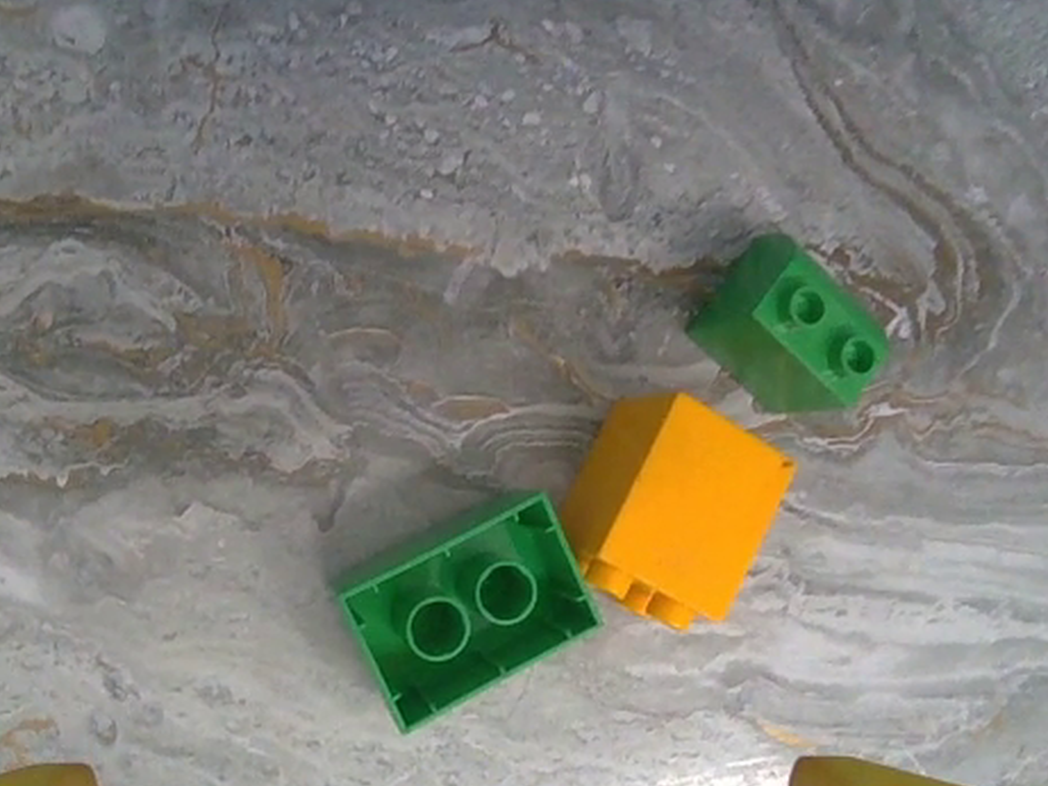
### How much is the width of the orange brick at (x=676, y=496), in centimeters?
Looks like 4.1 centimeters.

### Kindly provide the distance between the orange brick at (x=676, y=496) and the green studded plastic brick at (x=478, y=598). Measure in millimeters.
Somewhere around 45 millimeters.

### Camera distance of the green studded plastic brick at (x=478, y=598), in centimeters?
The depth is 18.3 centimeters.

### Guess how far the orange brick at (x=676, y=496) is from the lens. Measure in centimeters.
About 18.1 centimeters from the camera.

